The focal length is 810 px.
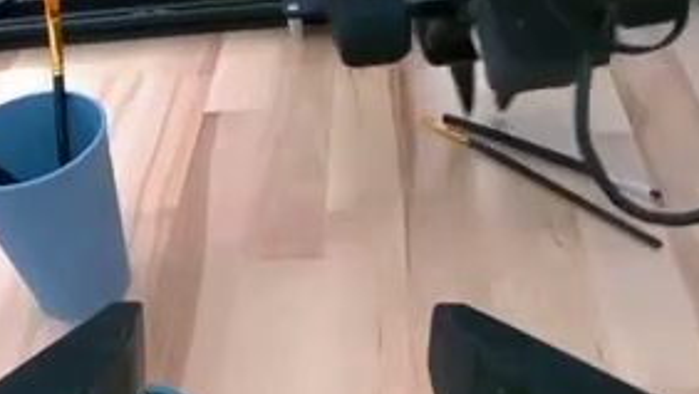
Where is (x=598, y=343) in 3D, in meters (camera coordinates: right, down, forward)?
(0.115, 0.069, 0.400)

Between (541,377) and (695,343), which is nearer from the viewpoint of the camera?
(541,377)

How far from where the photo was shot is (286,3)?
0.65m

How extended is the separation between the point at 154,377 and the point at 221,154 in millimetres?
183

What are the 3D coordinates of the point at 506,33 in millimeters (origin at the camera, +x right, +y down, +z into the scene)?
(73, -78, 402)

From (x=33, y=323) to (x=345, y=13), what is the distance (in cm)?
24.6

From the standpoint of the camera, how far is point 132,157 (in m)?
0.54

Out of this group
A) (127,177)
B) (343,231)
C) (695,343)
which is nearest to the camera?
(695,343)

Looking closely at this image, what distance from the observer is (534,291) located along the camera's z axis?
42.8 cm

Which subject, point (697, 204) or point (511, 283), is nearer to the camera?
point (511, 283)

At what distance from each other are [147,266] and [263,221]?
7.4cm

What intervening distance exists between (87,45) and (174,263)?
29.4 cm

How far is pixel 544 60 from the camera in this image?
1.283 ft

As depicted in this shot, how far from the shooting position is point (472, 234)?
1.517 feet

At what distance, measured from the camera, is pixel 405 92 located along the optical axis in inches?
22.56

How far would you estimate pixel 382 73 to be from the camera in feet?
1.94

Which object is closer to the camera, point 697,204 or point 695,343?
point 695,343

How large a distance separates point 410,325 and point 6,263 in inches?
9.64

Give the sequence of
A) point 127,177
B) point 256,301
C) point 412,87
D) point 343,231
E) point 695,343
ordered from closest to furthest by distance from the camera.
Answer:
point 695,343 < point 256,301 < point 343,231 < point 127,177 < point 412,87

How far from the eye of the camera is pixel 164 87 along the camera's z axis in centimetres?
60.2

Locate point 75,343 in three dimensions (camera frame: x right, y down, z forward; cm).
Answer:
(-3.1, 1.7, 8.8)

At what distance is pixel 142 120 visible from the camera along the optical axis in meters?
0.57

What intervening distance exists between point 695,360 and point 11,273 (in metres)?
0.36
